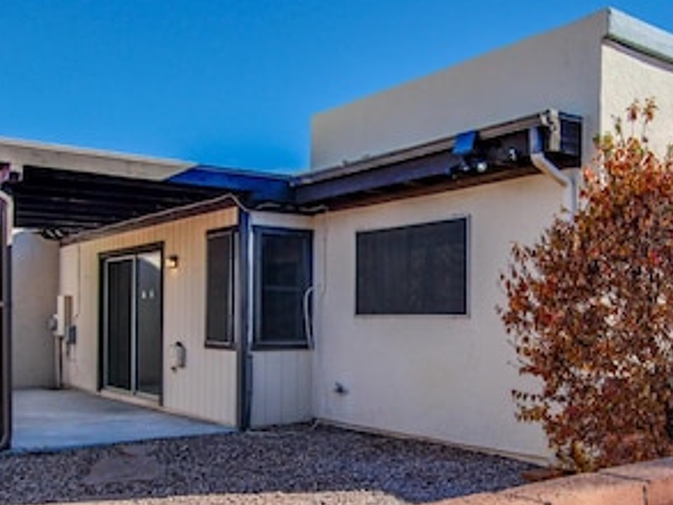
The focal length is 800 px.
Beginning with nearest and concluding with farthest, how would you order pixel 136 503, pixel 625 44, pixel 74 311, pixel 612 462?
pixel 612 462
pixel 136 503
pixel 625 44
pixel 74 311

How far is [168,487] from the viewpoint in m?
6.39

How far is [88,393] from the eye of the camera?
44.7ft

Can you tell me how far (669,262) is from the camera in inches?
147

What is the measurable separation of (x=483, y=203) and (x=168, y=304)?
5.35m

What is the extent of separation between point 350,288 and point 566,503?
7.43 metres

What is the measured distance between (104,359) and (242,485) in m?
7.72

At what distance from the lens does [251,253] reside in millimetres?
9373

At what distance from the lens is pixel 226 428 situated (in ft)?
30.6

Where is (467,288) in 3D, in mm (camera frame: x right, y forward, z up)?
(1290, 7702, -352)

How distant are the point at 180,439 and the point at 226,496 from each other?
9.11ft

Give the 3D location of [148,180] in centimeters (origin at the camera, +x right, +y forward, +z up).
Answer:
(-184, 825, 70)

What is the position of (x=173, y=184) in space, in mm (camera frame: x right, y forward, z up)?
(-1665, 8633, 688)

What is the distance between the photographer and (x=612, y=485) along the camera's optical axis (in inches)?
80.1

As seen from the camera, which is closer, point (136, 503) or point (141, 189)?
point (136, 503)

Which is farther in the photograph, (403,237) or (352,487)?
(403,237)

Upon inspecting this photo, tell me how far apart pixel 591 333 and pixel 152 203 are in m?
7.74

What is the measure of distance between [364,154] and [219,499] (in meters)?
5.30

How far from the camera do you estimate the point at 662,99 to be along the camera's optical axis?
7.26 m

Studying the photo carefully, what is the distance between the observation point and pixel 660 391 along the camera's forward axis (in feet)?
12.0

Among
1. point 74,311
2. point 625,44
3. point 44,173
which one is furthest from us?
point 74,311

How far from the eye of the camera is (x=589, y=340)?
153 inches

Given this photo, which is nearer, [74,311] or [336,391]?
[336,391]
